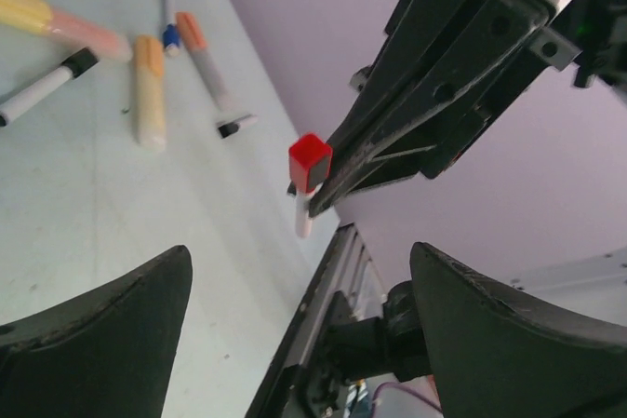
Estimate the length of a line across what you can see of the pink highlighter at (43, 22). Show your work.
Physical span: about 2.1 cm
Opposite edges: (39, 35), (50, 6)
Apparent span = sqrt((50 - 39)^2 + (35 - 6)^2) = 31 px
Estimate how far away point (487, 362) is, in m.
0.09
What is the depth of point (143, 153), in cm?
31.9
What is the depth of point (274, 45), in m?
0.68
